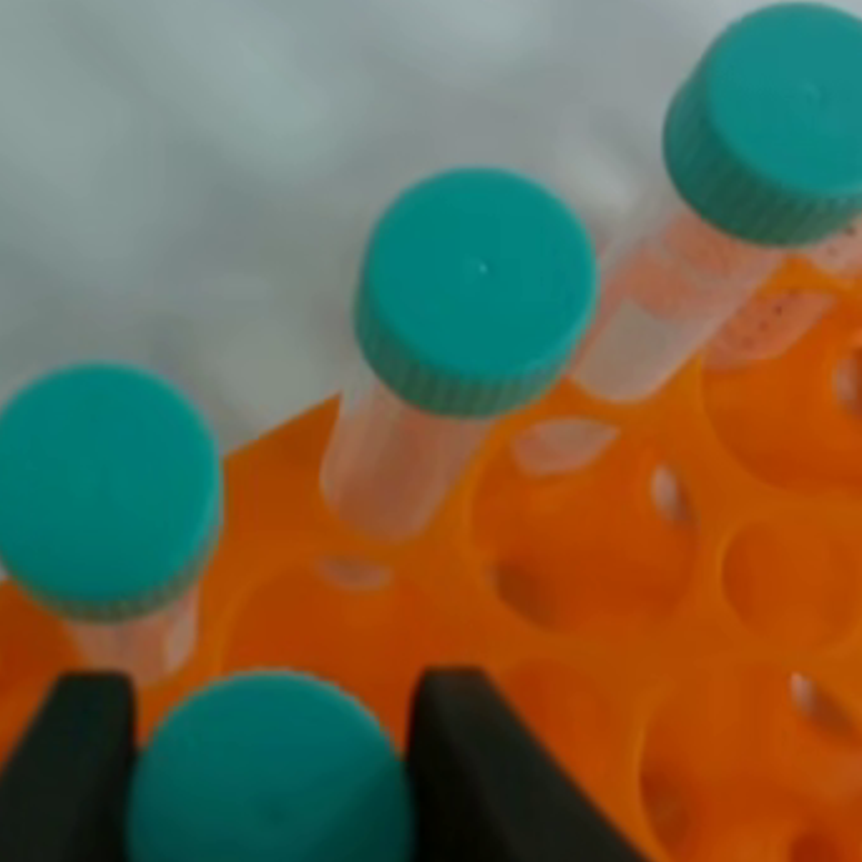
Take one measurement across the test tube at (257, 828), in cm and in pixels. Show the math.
True size ~ 2.0 cm
Opposite edges: (126, 828), (413, 828)
Apparent size = 413 - 126 = 287 px
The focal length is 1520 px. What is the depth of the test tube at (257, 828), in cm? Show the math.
Depth = focal length * true size / apparent size = 1520 * 2.0 / 287 = 10.6 cm
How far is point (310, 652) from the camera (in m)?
0.18
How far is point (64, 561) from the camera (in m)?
0.13
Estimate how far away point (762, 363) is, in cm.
20.1
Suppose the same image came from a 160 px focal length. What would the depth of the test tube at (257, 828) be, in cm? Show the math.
Depth = focal length * true size / apparent size = 160 * 2.0 / 287 = 1.1 cm
